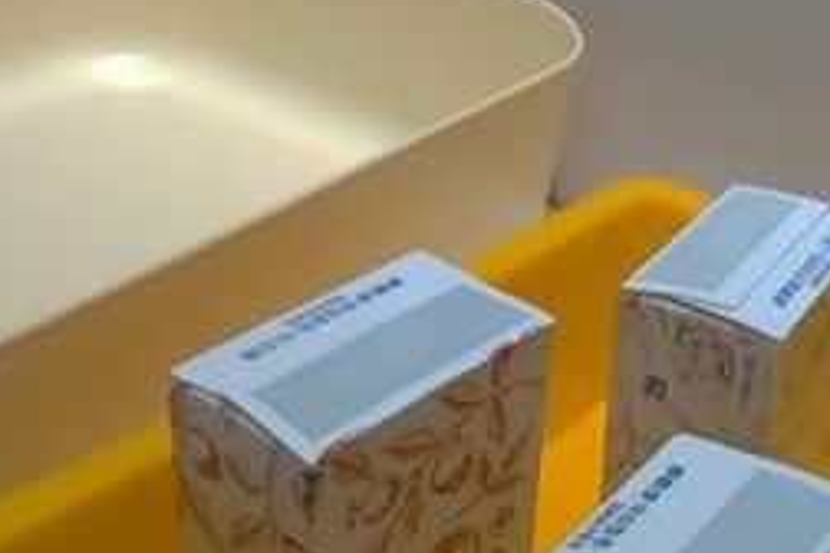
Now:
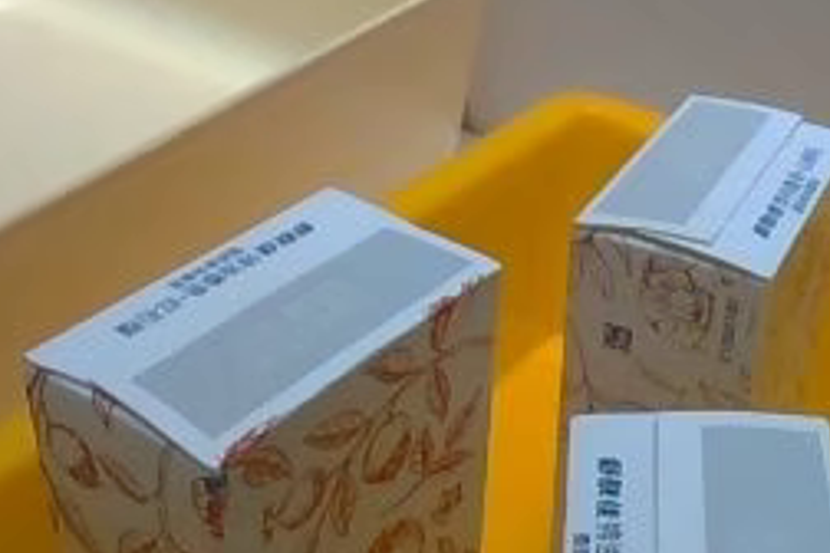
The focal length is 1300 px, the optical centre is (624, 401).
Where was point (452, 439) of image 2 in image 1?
[508, 463]
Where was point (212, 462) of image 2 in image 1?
[310, 459]
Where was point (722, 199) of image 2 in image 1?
[749, 272]
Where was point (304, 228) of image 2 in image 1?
[395, 282]
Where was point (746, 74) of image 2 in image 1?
[805, 165]
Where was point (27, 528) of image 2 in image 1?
[157, 518]
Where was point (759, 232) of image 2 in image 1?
[777, 301]
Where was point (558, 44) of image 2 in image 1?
[638, 133]
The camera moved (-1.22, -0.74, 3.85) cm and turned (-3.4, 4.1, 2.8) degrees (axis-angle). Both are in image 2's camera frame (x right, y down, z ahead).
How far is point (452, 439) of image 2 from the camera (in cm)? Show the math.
In image 1: (508, 463)
Lens distortion: small
Without the rotation = (508, 463) rotated by (3.4, -4.1, -2.8) degrees = (415, 394)
Parallax in y = 394 - 439 = -45 px
Pixels from centre = 394 - 401 = -7 px
Depth = (focal length * move down - pixels from centre * move ahead) / parallax = (1300 * (-0.74) - (-7) * 3.85) / (-45) = (-962 - (-26.95)) / (-45) = -935.05 / (-45) = 20.8 cm
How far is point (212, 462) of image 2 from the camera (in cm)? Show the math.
In image 1: (310, 459)
Lens distortion: small
Without the rotation = (310, 459) rotated by (3.4, -4.1, -2.8) degrees = (212, 400)
Parallax in y = 400 - 462 = -62 px
Pixels from centre = 400 - 401 = -1 px
Depth = (focal length * move down - pixels from centre * move ahead) / parallax = (1300 * (-0.74) - (-1) * 3.85) / (-62) = (-962 - (-3.85)) / (-62) = -958.15 / (-62) = 15.5 cm
